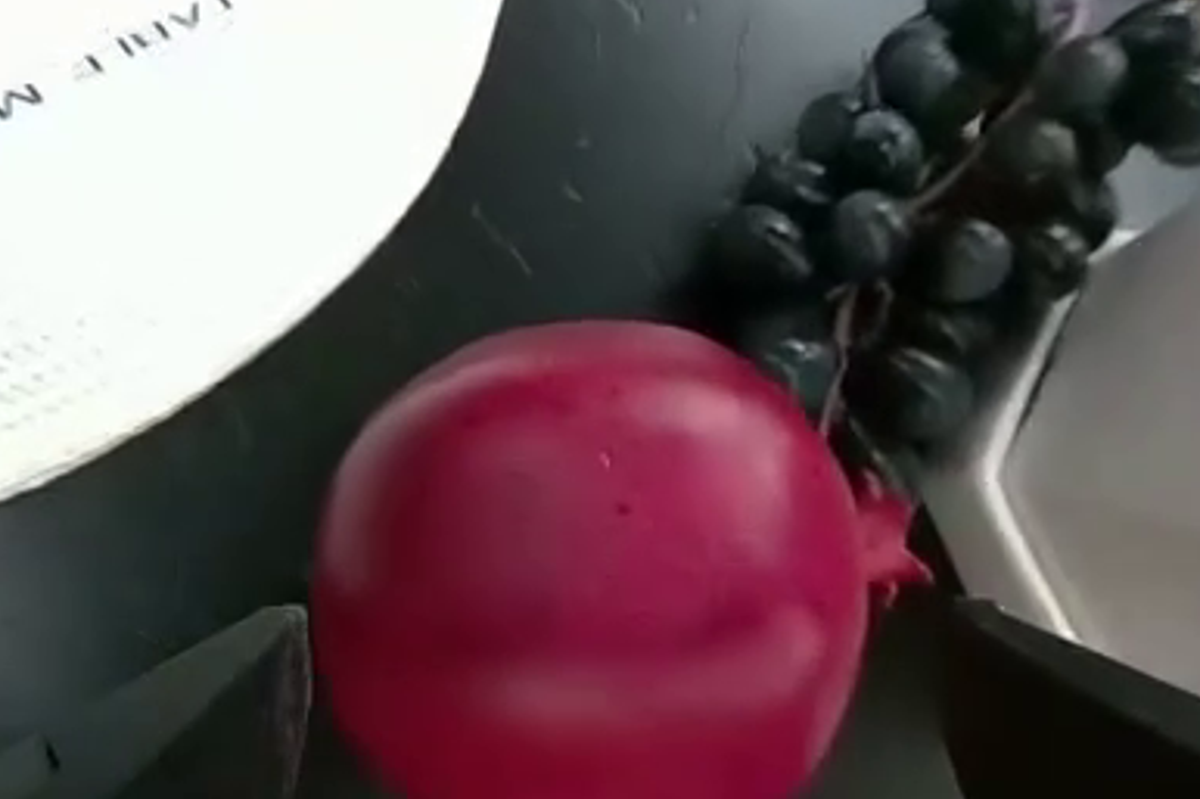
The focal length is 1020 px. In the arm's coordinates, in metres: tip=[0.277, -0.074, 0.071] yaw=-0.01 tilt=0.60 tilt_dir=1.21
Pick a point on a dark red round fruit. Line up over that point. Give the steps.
Dark red round fruit: pixel (589, 586)
Where the gripper would land: (648, 658)
Offset right in the picture ≈ -0.007 m
Offset up in the picture ≈ 0.007 m
Picture right, in the arm's axes = (cos(yaw), sin(yaw)) = (cos(-0.01), sin(-0.01)) = (1.000, -0.010)
Picture up, in the arm's axes = (-sin(yaw), cos(yaw)) = (0.010, 1.000)
Move = offset right × picture right + offset up × picture up = -0.007 × (1.000, -0.010) + 0.007 × (0.010, 1.000) = (-0.007, 0.007) m
Target = tip + move = (0.277, -0.074) + (-0.007, 0.007) = (0.270, -0.067) m
Length of the move = √((-0.007)² + 0.007²) = 0.010 m
Lined up before moving (within 0.02 m)? 0.010 < 0.02, so yes
